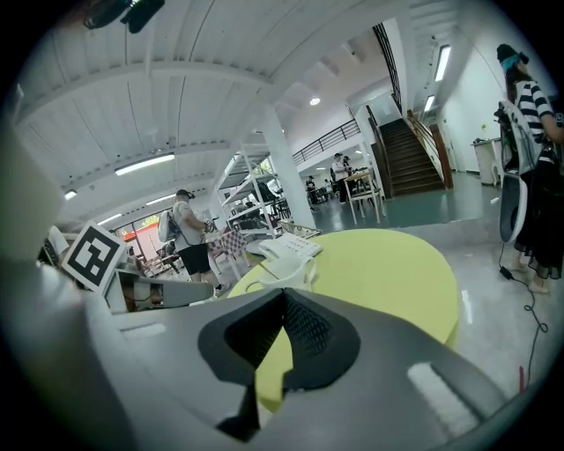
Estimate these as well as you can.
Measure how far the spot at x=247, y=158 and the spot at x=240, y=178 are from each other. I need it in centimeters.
131.4 centimeters.

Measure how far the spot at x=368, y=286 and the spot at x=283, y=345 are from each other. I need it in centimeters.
19.9 centimeters.

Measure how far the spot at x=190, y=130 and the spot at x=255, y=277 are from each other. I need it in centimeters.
294.8 centimeters.

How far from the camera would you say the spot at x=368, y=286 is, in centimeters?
22.6 centimeters.

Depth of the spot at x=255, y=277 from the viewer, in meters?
0.414 meters.

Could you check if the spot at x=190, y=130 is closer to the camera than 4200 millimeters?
Yes.

